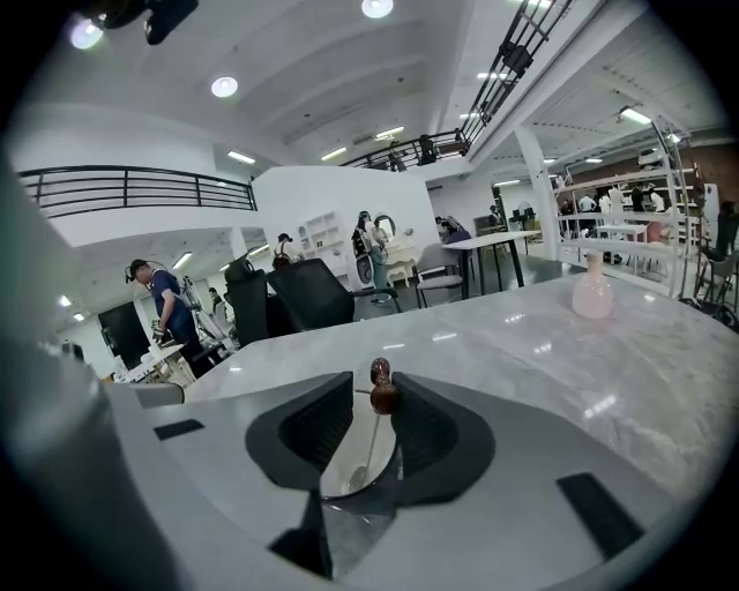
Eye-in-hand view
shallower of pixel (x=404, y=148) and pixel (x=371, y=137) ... pixel (x=404, y=148)
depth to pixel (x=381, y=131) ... 5.5 metres
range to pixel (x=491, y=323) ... 0.3 metres
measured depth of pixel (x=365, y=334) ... 0.4 metres
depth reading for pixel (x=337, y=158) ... 6.6 metres
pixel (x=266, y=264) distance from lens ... 6.2 metres
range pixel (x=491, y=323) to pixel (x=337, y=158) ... 8.8 metres
